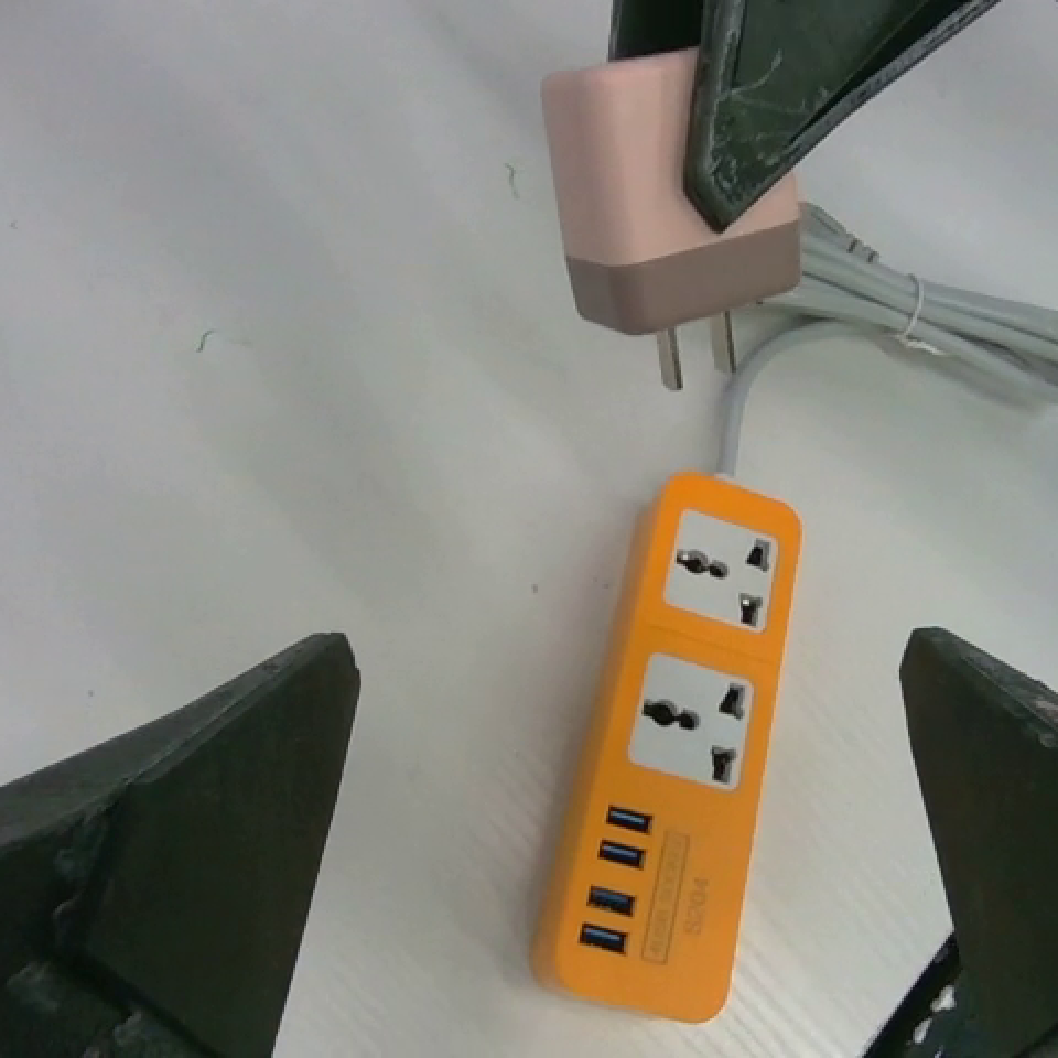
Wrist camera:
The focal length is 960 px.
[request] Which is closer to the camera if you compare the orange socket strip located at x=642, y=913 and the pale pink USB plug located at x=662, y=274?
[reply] the pale pink USB plug
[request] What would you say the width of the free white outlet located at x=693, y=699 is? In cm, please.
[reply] 3.2 cm
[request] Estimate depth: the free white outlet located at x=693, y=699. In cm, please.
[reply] 27.9 cm
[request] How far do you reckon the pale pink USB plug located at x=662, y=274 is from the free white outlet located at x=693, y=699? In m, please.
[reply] 0.148 m
